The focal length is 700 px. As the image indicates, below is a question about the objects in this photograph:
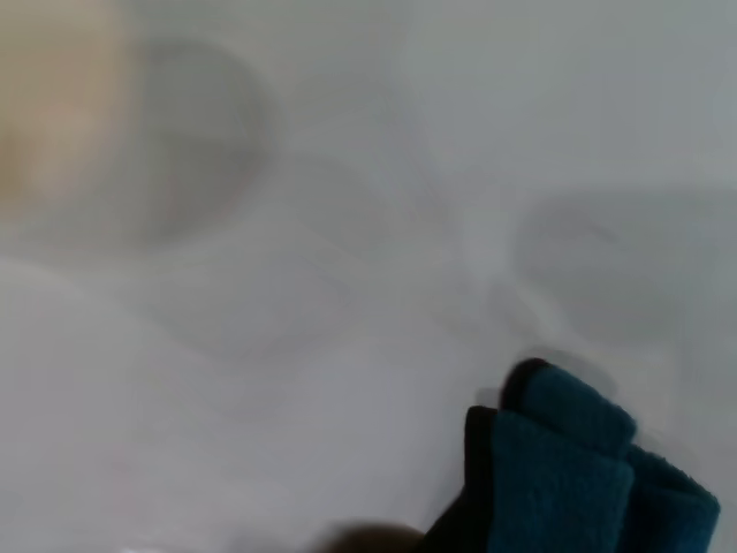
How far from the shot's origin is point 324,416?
232 mm

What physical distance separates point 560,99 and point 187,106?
127mm

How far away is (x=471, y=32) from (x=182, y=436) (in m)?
0.17

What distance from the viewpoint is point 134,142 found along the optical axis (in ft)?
0.78

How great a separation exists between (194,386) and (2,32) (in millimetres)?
133

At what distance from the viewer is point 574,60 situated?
242mm

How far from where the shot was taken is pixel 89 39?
0.769 ft

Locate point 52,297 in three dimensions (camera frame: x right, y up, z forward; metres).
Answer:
(-0.109, -0.007, 0.238)

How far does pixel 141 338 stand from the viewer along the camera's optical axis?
0.776ft

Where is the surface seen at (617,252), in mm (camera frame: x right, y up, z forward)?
(81, 8, 235)

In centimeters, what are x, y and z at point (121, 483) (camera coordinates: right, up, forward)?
(-8.4, -6.8, 23.2)

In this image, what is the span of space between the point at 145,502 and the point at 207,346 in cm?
5.5

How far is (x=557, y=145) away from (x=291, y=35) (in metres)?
0.10

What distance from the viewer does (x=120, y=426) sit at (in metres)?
0.23

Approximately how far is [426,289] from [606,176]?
72 millimetres

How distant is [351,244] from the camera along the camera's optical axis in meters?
0.24

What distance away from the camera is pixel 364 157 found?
239 mm

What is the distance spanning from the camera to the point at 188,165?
23.8cm
